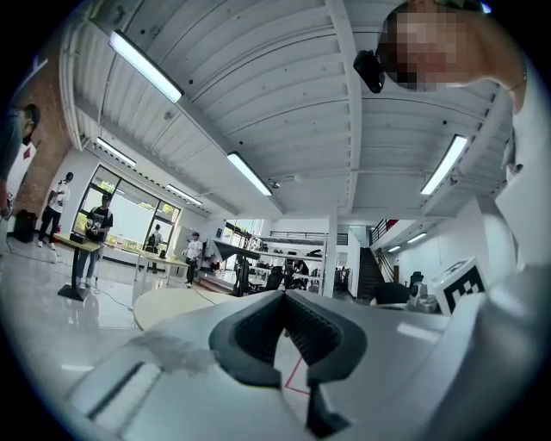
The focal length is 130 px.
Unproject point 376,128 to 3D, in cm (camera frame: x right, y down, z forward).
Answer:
(108.0, -103.5, 102.3)

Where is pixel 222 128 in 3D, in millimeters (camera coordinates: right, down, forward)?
(-700, -1213, 1373)

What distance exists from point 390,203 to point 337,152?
180.6cm

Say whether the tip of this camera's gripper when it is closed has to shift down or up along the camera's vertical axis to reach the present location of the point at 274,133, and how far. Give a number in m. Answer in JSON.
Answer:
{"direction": "up", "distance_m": 1.149}

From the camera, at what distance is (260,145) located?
1.61 m

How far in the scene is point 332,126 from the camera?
116.8 centimetres

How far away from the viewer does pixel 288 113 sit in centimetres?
112.8

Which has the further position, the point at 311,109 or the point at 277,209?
the point at 277,209

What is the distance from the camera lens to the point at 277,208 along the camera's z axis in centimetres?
306.0

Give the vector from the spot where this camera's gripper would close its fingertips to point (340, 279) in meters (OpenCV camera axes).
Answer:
(2.317, 2.014, 4.206)

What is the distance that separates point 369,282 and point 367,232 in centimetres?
235.3

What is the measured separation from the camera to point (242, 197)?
3.12 metres

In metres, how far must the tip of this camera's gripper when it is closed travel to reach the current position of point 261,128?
1.74

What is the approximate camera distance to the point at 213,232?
14.296ft

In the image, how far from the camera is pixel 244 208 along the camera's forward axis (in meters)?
3.74

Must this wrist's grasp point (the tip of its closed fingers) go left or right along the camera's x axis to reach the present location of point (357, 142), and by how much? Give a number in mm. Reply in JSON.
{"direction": "right", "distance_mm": 846}

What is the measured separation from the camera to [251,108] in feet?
3.67

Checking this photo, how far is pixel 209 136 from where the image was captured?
1.30 m

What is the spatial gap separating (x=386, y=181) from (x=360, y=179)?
0.45m

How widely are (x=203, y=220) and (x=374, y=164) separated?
4746 mm

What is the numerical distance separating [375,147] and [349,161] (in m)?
0.41

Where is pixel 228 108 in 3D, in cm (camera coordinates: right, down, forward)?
(-54.3, -127.6, 111.9)

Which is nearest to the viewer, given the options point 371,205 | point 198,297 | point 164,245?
point 198,297

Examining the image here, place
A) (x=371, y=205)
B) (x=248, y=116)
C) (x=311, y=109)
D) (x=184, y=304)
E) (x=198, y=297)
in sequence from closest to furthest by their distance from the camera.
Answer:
(x=184, y=304) < (x=198, y=297) < (x=311, y=109) < (x=248, y=116) < (x=371, y=205)

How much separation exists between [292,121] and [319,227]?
3.92 meters
